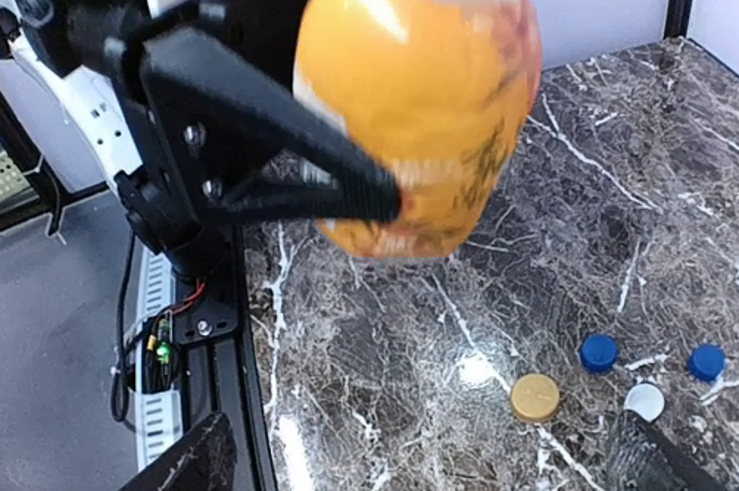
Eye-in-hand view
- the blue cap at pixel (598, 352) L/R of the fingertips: Right.
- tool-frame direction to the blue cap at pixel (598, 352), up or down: Down.
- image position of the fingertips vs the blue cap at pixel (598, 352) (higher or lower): Lower.
